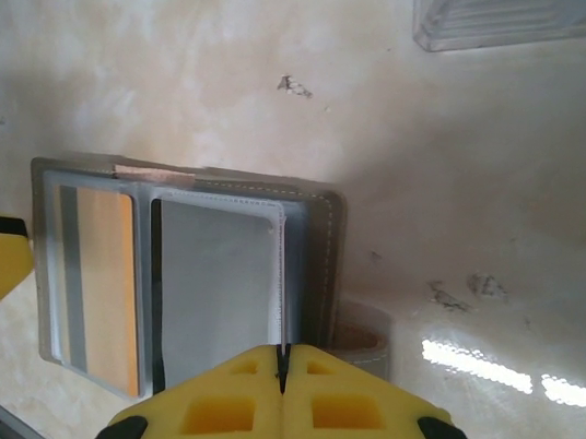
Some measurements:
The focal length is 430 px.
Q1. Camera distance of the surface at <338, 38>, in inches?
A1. approx. 5.0 inches

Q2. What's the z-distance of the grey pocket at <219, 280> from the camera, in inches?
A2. approx. 5.7 inches

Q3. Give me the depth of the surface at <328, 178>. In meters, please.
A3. approx. 0.134 meters

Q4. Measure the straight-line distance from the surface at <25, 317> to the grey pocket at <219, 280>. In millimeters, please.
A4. approx. 159 millimeters

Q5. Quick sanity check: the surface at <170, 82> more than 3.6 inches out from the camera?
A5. yes

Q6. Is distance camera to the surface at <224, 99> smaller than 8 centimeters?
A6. no

